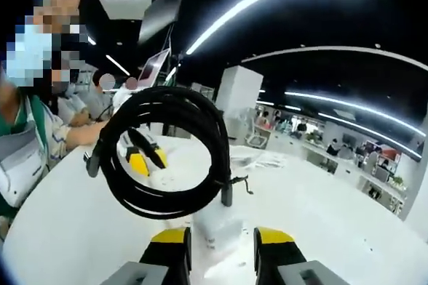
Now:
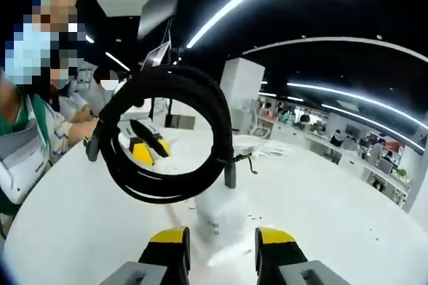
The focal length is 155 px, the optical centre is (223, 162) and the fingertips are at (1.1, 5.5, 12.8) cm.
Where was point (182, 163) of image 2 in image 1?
[179, 174]
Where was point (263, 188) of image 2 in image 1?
[259, 200]
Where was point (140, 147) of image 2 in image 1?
[137, 158]
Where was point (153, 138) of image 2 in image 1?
[150, 148]
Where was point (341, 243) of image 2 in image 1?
[335, 253]
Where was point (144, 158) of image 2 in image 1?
[141, 169]
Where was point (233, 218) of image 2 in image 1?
[228, 234]
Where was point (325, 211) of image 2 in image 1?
[319, 222]
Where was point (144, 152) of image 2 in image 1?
[140, 162]
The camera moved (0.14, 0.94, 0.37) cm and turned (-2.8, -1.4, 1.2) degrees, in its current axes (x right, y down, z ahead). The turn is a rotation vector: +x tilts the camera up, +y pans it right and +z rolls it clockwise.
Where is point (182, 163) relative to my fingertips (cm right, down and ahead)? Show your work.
In image 1: (179, 174)
Lens distortion: small
Corrected for the turn = (179, 174) rotated by (2.8, 1.4, -1.2) degrees = (183, 167)
Shift in y = 167 - 163 = 4 px, too small to triangulate
Depth by eye: about 33.0 cm
Right of the camera: about -8.9 cm
Down from the camera: about 0.1 cm
From the fingertips = (right, down, depth) - fingertips = (-8.9, 0.1, 33.0) - (1.1, 5.5, 12.8) = (-10.0, -5.4, 20.2) cm
Between the fingers? no
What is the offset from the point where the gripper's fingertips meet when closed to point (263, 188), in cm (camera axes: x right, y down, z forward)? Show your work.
In image 1: (259, 200)
Lens distortion: small
Corrected for the turn = (259, 200) rotated by (2.8, 1.4, -1.2) degrees = (263, 191)
Shift in y = 191 - 188 = 3 px, too small to triangulate
Depth by eye: about 30.1 cm
Right of the camera: about 8.0 cm
Down from the camera: about 5.2 cm
From the fingertips = (right, down, depth) - fingertips = (8.0, 5.2, 30.1) - (1.1, 5.5, 12.8) = (6.9, -0.3, 17.3) cm
Between the fingers? no
